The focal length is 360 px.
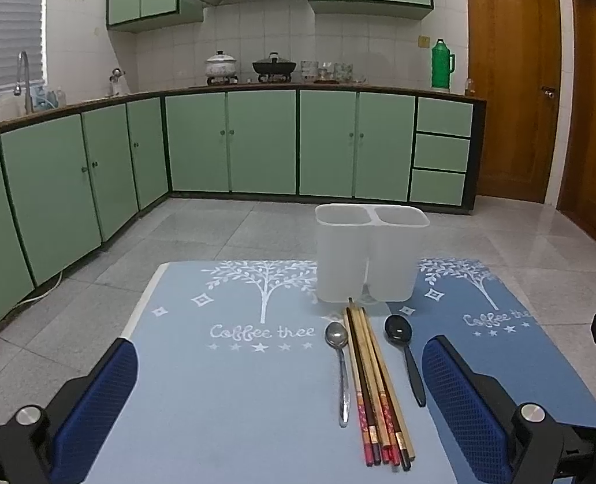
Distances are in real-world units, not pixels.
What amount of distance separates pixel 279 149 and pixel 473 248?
1340mm

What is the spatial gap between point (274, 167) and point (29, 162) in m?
1.517

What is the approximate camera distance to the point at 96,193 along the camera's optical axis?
5.232ft

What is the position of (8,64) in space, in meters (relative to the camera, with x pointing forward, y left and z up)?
(1.307, 1.628, 1.008)

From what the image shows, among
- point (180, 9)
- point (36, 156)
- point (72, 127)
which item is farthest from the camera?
point (180, 9)

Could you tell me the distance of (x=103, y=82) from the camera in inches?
86.60

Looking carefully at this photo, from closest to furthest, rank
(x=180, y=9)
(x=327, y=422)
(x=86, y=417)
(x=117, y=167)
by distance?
(x=86, y=417) → (x=327, y=422) → (x=117, y=167) → (x=180, y=9)

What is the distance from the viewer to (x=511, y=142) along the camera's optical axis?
2.448 metres

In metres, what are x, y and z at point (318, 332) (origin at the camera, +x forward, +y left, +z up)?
(0.439, -0.027, -0.114)

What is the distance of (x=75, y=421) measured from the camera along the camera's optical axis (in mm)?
65

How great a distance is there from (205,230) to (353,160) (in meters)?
1.010

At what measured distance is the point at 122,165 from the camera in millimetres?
1817

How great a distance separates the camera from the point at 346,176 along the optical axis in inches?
88.57

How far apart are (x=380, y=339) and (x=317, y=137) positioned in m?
1.909

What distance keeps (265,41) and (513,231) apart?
7.373 ft

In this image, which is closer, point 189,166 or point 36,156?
point 36,156

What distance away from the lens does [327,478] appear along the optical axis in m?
0.257

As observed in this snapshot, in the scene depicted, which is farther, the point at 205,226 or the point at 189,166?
the point at 189,166

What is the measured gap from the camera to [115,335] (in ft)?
3.725

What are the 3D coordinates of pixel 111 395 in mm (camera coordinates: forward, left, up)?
(87, 54, -46)

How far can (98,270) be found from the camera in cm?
153.0

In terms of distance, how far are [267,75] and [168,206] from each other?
3.738ft

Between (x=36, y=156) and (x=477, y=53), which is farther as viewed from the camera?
(x=477, y=53)
